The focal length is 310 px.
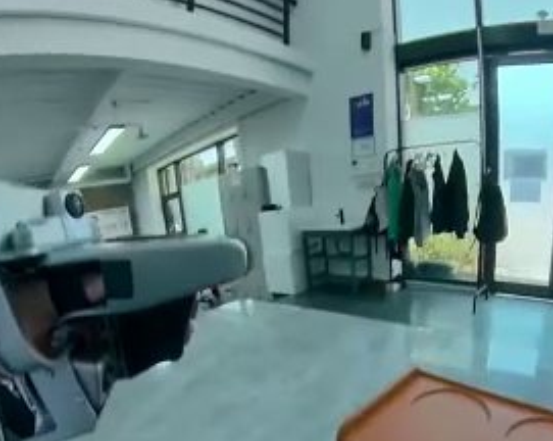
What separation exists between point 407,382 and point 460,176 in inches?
99.32

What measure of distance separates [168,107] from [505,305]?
15.554 feet

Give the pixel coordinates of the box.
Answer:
(500, 437)

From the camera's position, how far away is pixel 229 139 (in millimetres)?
5197

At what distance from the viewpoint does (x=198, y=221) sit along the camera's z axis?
6057 mm

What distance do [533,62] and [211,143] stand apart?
467.2 cm

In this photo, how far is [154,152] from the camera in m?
6.512

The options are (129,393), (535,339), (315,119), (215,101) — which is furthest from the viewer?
(215,101)

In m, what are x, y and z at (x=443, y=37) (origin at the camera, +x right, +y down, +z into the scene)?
(1.442, -1.904, 2.709)

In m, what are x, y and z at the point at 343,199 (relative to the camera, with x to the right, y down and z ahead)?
(0.722, -0.252, 3.469)

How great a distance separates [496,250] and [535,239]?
40.5 centimetres

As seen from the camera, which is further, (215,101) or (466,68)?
(215,101)

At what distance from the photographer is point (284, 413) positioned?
14.94 inches

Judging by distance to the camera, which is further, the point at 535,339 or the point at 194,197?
the point at 194,197

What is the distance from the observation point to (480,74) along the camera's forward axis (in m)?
2.484

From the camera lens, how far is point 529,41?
6.977ft

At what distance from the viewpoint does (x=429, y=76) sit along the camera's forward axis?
9.512 ft

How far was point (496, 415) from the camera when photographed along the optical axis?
0.625ft
